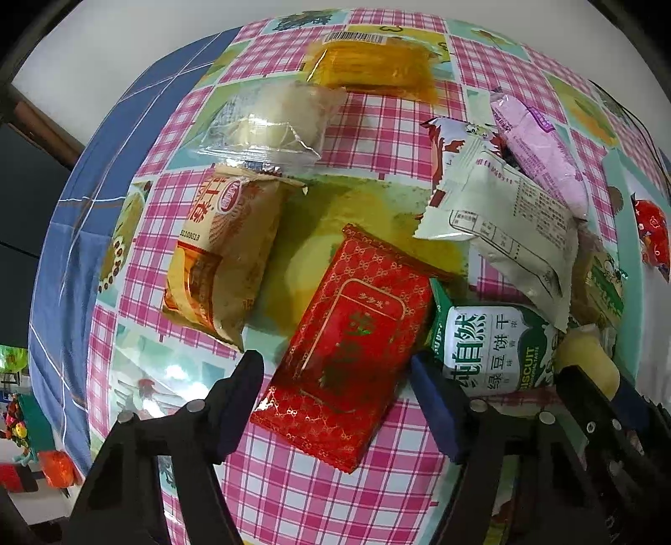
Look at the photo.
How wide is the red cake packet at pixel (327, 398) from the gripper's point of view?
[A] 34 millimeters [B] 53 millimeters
[B] 53 millimeters
